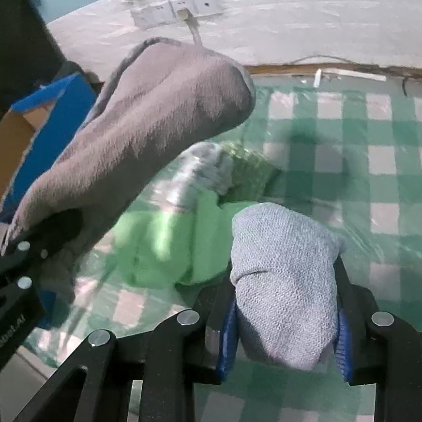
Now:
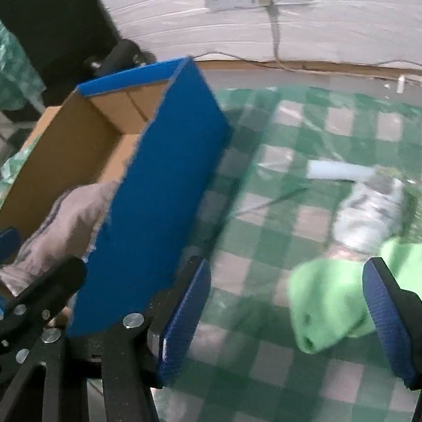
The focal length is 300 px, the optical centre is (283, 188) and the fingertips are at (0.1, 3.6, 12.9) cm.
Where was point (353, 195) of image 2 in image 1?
[183, 163]
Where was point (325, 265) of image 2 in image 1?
[149, 217]
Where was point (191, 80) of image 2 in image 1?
[79, 91]
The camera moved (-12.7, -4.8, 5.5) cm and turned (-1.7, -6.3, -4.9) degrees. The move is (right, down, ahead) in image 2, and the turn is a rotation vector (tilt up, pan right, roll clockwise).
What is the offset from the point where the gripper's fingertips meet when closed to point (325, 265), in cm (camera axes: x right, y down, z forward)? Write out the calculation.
Match in image 1: (149, 217)
Lens distortion: too large to triangulate
Depth by eye ≈ 21.3 cm
Right of the camera ≈ 3.0 cm
Down from the camera ≈ 5.7 cm
From the fingertips = (right, down, depth) - fingertips = (3.0, 5.7, 21.3) - (0.1, 3.6, 12.9) = (2.9, 2.1, 8.4) cm
Is that point where the fingertips would close? no
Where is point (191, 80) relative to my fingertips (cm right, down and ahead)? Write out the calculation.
Match in image 1: (79, 91)
Lens distortion: too large to triangulate
Depth by eye ≈ 28.0 cm
Right of the camera ≈ -9.3 cm
Down from the camera ≈ -10.9 cm
From the fingertips = (right, down, depth) - fingertips = (-9.3, -10.9, 28.0) - (0.1, 3.6, 12.9) = (-9.4, -14.5, 15.1) cm
Is that point where the fingertips would close? no
